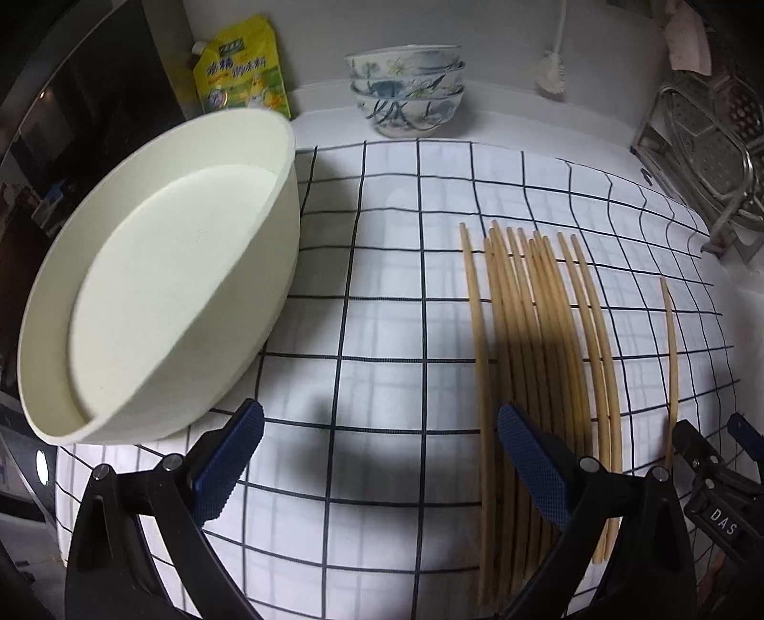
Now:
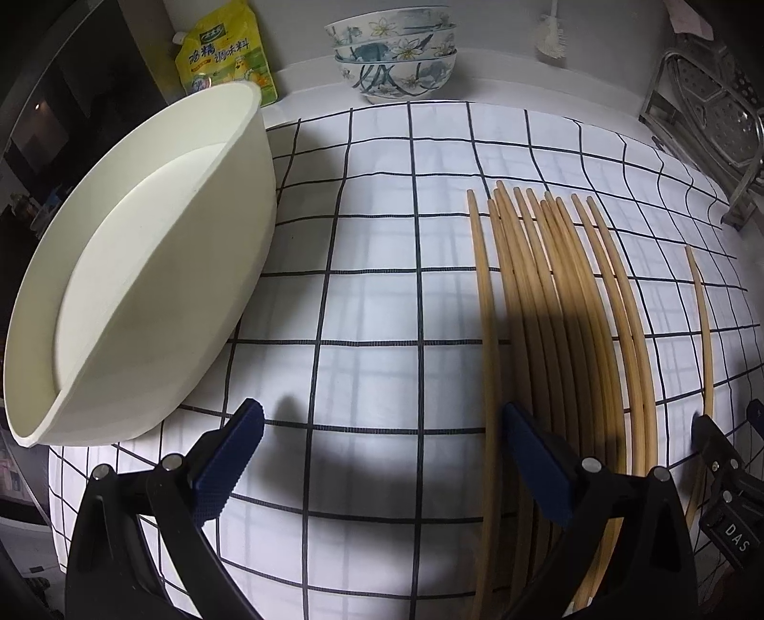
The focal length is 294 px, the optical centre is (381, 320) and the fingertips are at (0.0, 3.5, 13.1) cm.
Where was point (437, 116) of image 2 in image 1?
[442, 154]
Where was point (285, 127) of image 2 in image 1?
[302, 154]
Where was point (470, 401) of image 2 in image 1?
[464, 408]
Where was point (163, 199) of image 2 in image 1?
[187, 213]
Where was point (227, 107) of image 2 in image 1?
[256, 134]
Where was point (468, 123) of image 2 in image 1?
[470, 163]
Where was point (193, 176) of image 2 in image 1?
[219, 195]
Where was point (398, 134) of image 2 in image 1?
[407, 171]
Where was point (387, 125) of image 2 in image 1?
[397, 161]
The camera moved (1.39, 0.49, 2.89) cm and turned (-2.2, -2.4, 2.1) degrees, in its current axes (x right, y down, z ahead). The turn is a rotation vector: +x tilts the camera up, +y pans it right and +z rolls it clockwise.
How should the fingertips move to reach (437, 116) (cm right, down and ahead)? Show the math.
Match in image 1: (442, 154)
Lens distortion: too large to triangulate
Depth by eye ≈ 18.5 cm
Right of the camera ≈ 4.3 cm
Down from the camera ≈ -15.9 cm
From the fingertips = (right, down, depth) - fingertips = (4.3, -15.9, 18.5) - (0.0, 3.5, 13.1) = (4.3, -19.4, 5.4) cm
Would the fingertips close on that exact spot? no
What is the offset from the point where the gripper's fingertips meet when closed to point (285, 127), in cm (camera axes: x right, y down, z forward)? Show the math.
Match in image 1: (302, 154)
Lens distortion: too large to triangulate
Depth by eye ≈ 20.7 cm
Right of the camera ≈ -8.5 cm
Down from the camera ≈ -17.0 cm
From the fingertips = (right, down, depth) - fingertips = (-8.5, -17.0, 20.7) - (0.0, 3.5, 13.1) = (-8.5, -20.5, 7.6) cm
Would the fingertips close on that exact spot? no
